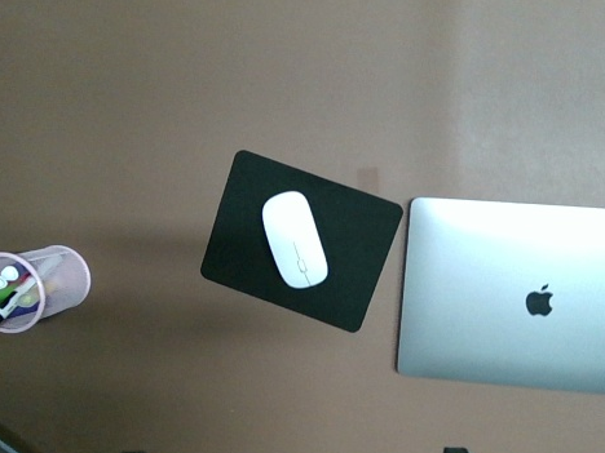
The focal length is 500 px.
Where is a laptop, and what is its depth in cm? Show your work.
Location: (528, 294)
Endpoints: (535, 386), (552, 206)
Apparent span = √((552 − 535)² + (386 − 206)²) = 181 px
Actual span ≈ 20.8 cm
Distance from the camera = focal length × actual span ÷ apparent span = 500 × 20.8 ÷ 181 = 57.5 cm
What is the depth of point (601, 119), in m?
0.534
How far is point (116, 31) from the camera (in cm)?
57.9
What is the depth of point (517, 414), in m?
0.596
